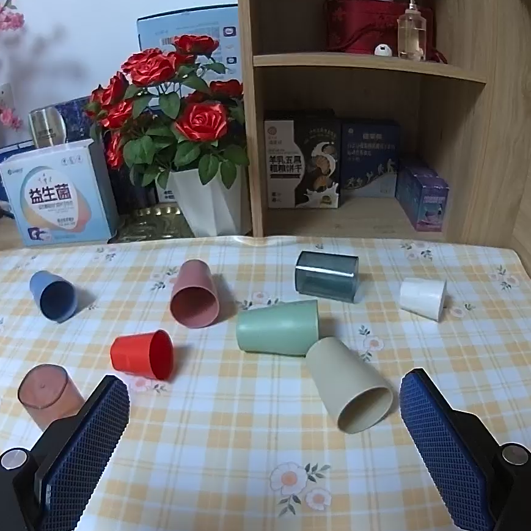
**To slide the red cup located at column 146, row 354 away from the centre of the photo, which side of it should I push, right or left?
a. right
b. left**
a

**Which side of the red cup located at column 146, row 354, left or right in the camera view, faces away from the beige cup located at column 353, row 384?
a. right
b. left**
b

